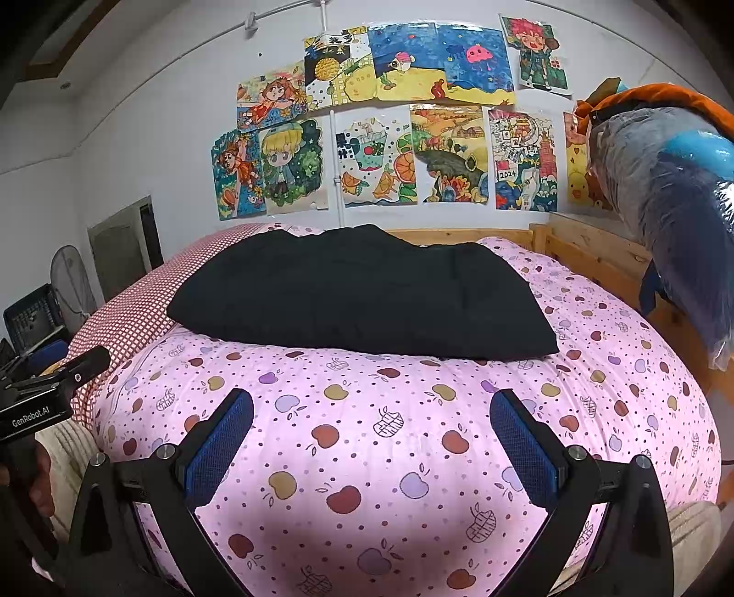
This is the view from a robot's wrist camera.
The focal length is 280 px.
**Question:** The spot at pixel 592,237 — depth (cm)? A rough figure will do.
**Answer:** I'd estimate 58 cm.

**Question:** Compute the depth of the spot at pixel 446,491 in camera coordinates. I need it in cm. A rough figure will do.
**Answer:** About 15 cm.

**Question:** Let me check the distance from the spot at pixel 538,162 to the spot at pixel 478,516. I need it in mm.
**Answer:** 1091 mm or so.

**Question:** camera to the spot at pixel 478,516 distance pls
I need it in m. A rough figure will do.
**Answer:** Somewhere near 0.13 m.

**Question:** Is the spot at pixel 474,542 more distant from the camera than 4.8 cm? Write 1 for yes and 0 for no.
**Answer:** 1

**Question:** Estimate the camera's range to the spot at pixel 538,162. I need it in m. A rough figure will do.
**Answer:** 0.79 m, roughly.

